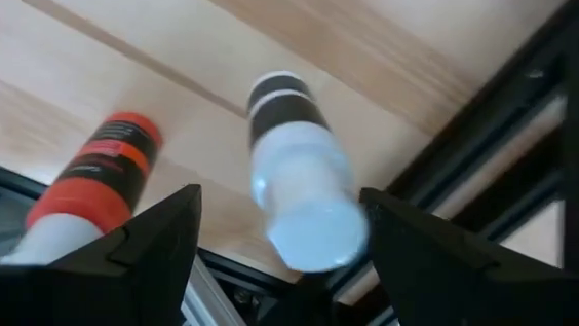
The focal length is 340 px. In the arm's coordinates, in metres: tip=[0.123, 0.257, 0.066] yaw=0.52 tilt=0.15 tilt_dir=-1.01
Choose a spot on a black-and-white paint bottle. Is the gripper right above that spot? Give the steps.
Black-and-white paint bottle: pixel (297, 186)
Going straight down, the gripper lands at: (284, 200)
Error right in the picture ≈ 0.002 m
Error up in the picture ≈ 0.012 m
Picture right, in the arm's axes = (cos(yaw), sin(yaw)) = (cos(0.52), sin(0.52)) = (0.868, 0.497)
Picture up, in the arm's axes = (-sin(yaw), cos(yaw)) = (-0.497, 0.868)
Move = error right * picture right + error up * picture up = 0.002 * (0.868, 0.497) + 0.012 * (-0.497, 0.868) = (-0.004, 0.011) m
Target = tip + move = (0.123, 0.257) + (-0.004, 0.011) = (0.119, 0.268) m
Length of the move = sqrt((-0.004)^2 + 0.011^2) = 0.012 m
Lined up (within 0.02 m)? 0.012 < 0.02, so yes
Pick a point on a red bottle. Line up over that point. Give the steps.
Red bottle: pixel (92, 191)
Going straight down, the gripper lands at: (284, 200)
Error right in the picture ≈ -0.067 m
Error up in the picture ≈ -0.005 m, after correcting for the viewing angle (in raw pixels, the point is above the landing spot)
Picture right, in the arm's axes = (cos(yaw), sin(yaw)) = (cos(0.52), sin(0.52)) = (0.868, 0.497)
Picture up, in the arm's axes = (-sin(yaw), cos(yaw)) = (-0.497, 0.868)
Move = error right * picture right + error up * picture up = -0.067 * (0.868, 0.497) + (-0.005) * (-0.497, 0.868) = (-0.056, -0.038) m
Target = tip + move = (0.123, 0.257) + (-0.056, -0.038) = (0.067, 0.219) m
Length of the move = sqrt((-0.056)^2 + (-0.038)^2) = 0.068 m
Lined up already (within 0.02 m)? 0.068 >= 0.02, so no
